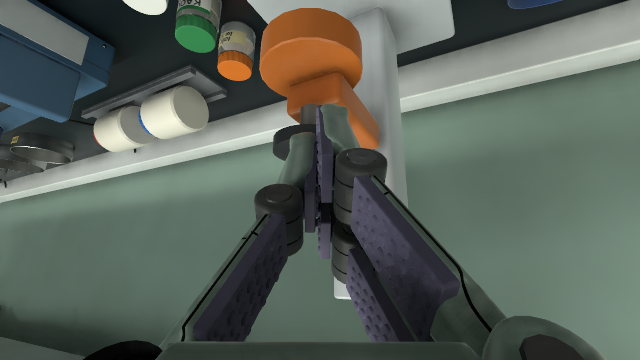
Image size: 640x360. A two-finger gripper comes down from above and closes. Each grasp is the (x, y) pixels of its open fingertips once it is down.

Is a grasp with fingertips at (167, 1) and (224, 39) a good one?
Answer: Yes

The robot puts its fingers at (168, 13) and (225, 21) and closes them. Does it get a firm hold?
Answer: Yes

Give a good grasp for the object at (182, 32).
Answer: [[168, 13], [225, 31]]

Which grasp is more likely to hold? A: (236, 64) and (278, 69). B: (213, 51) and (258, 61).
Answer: B

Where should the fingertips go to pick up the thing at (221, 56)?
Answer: [[212, 50], [259, 60]]

